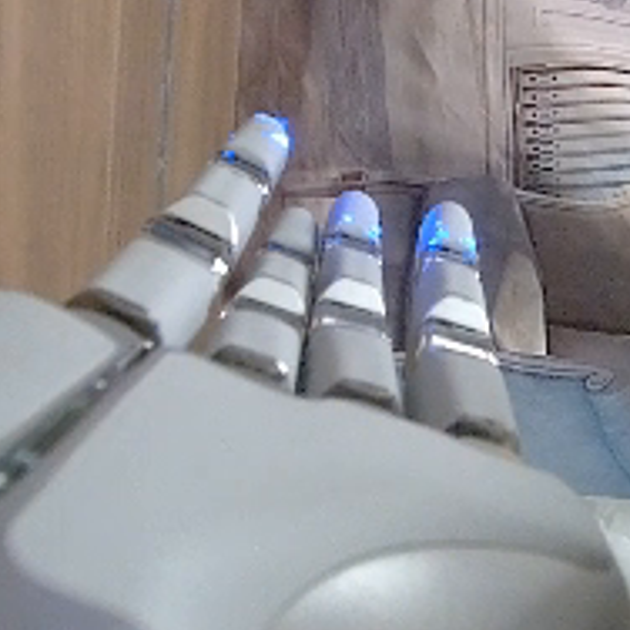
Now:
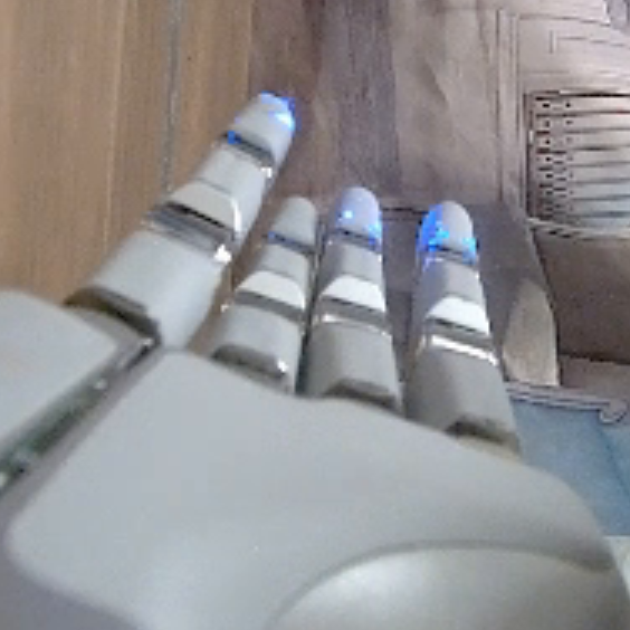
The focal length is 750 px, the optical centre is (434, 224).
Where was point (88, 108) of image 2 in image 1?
[91, 70]
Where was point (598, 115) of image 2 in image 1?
[583, 88]
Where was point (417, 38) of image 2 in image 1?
[406, 13]
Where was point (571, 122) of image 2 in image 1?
[557, 95]
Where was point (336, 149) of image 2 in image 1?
[326, 122]
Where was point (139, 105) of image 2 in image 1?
[137, 71]
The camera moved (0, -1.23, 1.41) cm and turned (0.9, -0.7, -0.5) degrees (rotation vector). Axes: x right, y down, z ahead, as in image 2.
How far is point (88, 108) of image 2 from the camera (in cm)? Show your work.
Same point in image 1: (91, 70)
Lens distortion: small, but non-square pixels can throw off triangulation
Depth: about 27.9 cm
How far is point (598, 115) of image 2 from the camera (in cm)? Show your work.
Same point in image 1: (583, 88)
Lens distortion: small, but non-square pixels can throw off triangulation
Depth: about 61.5 cm
